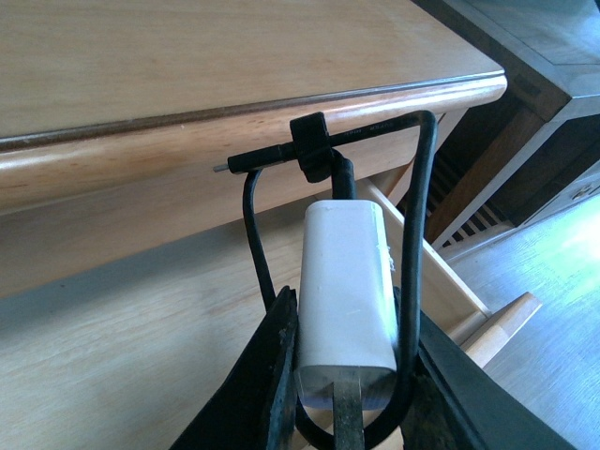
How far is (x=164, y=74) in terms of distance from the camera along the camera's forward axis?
0.510 feet

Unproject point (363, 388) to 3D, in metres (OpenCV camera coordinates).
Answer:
(0.014, 0.034, 0.080)

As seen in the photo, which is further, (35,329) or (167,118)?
(35,329)

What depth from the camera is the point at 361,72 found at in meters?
0.211

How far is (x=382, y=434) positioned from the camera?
0.075 metres

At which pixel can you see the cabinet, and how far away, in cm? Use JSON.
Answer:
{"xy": [188, 56], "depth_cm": 16.9}

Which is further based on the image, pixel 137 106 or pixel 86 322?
pixel 86 322

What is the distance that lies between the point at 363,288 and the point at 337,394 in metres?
0.024

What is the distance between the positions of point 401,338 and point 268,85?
0.136 meters

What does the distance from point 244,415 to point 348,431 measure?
0.023 m

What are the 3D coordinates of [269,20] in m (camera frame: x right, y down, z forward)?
(-0.018, -0.124, 0.220)

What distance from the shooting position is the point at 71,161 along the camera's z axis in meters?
0.122

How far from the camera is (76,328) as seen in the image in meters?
0.276

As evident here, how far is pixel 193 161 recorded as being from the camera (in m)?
0.151

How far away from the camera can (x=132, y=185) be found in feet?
0.505

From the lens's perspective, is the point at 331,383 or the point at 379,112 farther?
the point at 379,112

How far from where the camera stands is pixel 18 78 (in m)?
0.130

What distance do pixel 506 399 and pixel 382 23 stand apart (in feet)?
0.932
